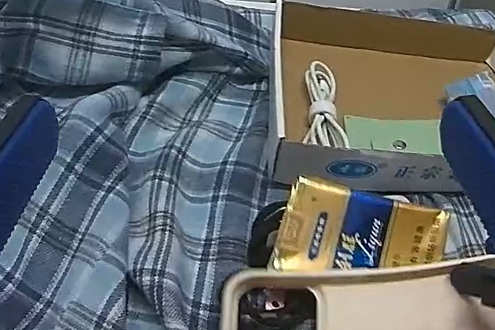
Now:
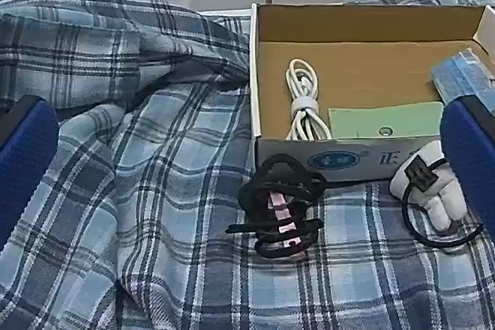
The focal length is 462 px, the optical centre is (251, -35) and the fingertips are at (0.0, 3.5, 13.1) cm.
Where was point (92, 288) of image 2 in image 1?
[102, 279]
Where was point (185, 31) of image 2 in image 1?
[208, 19]
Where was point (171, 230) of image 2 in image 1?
[183, 224]
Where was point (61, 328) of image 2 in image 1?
[66, 318]
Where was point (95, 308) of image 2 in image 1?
[105, 301]
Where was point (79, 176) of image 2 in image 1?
[93, 159]
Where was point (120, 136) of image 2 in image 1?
[134, 120]
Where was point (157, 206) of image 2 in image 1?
[171, 198]
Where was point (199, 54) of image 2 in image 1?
[221, 44]
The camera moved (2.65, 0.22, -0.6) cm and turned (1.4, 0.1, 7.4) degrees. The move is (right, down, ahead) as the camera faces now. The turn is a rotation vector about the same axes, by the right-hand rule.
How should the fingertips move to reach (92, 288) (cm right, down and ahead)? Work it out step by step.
In image 1: (102, 279)
Lens distortion: too large to triangulate
Estimated depth ≈ 17.1 cm
Right of the camera ≈ -7.6 cm
Down from the camera ≈ 15.4 cm
Offset = (right, down, depth) - fingertips = (-7.6, 15.4, 17.1) - (0.0, 3.5, 13.1) = (-7.6, 11.9, 4.0) cm
Is that point where the fingertips would close? no
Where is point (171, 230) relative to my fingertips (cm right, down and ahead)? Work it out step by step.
In image 1: (183, 224)
Lens distortion: too large to triangulate
Estimated depth ≈ 23.3 cm
Right of the camera ≈ -4.6 cm
Down from the camera ≈ 15.4 cm
Offset = (right, down, depth) - fingertips = (-4.6, 15.4, 23.3) - (0.0, 3.5, 13.1) = (-4.6, 11.9, 10.2) cm
Is that point where the fingertips would close? no
